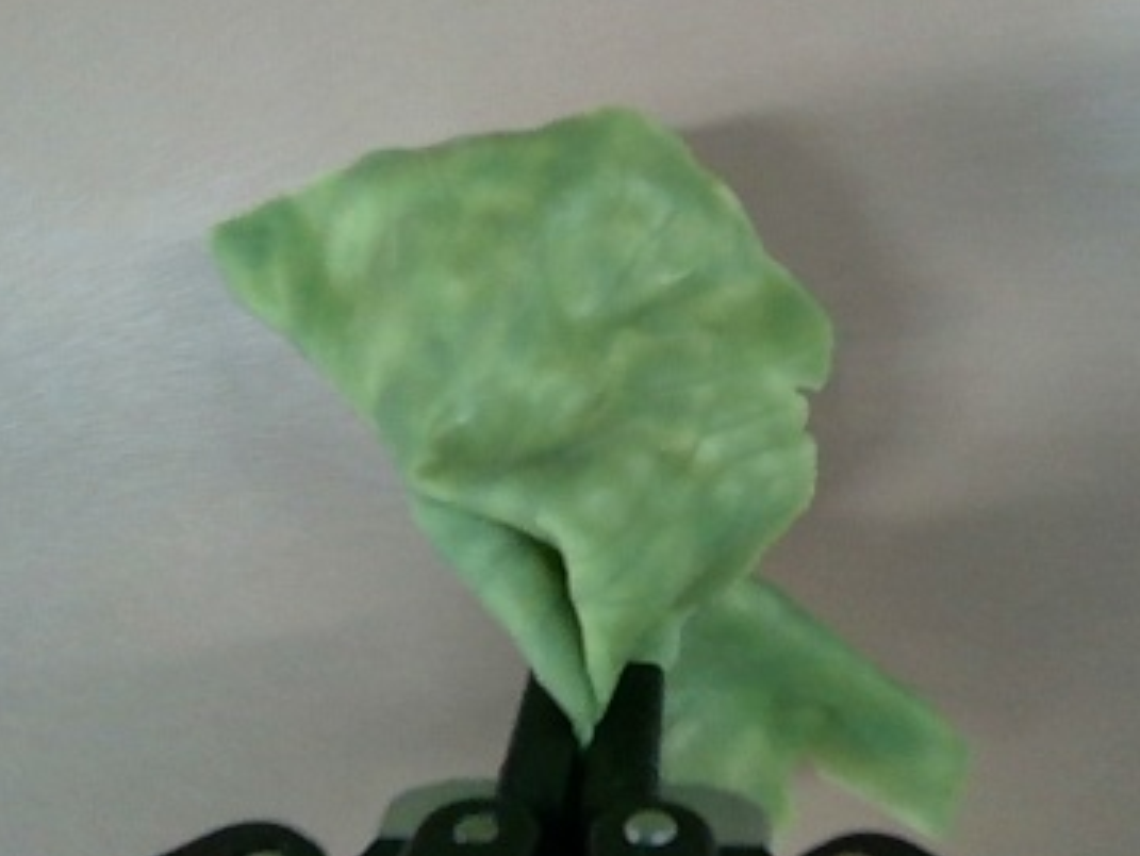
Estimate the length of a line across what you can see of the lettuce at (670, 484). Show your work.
True size ≈ 13.1 cm
Endpoints: (411, 150), (938, 828)
Size in pixels = √((938 − 411)² + (828 − 150)²) = 859 px
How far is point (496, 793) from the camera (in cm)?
12.7
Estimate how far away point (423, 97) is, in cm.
20.3
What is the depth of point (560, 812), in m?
0.129
